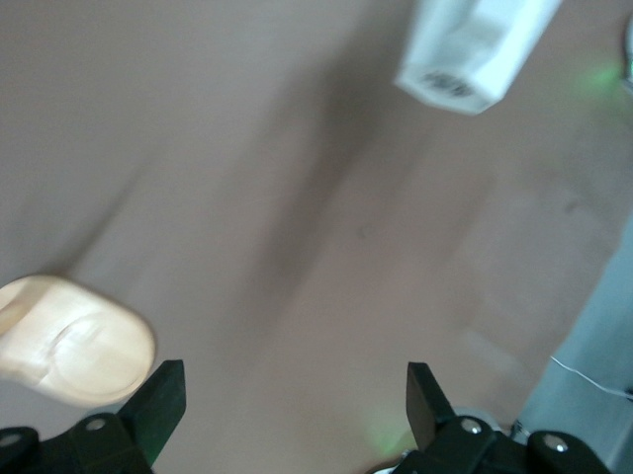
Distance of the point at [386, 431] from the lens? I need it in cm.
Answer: 68.5 cm.
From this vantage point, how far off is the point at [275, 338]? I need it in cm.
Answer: 60.7 cm.
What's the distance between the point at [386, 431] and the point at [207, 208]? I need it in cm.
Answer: 49.8 cm.
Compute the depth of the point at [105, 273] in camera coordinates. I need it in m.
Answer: 0.526 m.
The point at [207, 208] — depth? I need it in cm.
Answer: 55.8 cm.
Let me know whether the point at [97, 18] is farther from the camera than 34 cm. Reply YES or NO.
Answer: YES.
